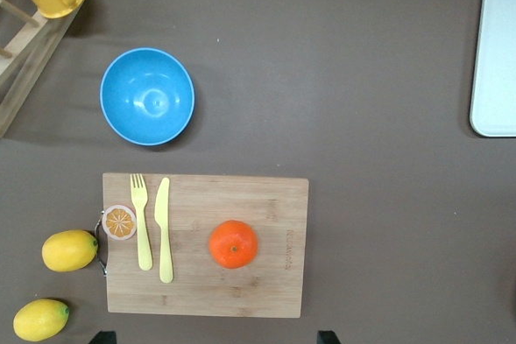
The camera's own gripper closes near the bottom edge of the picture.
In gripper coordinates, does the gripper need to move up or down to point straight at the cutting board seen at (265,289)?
Down

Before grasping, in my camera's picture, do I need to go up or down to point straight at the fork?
Up

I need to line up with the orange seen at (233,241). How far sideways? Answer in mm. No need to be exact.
Right: 1 millimetre

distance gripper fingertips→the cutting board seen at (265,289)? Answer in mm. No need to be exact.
416 millimetres

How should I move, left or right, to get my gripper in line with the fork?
Left

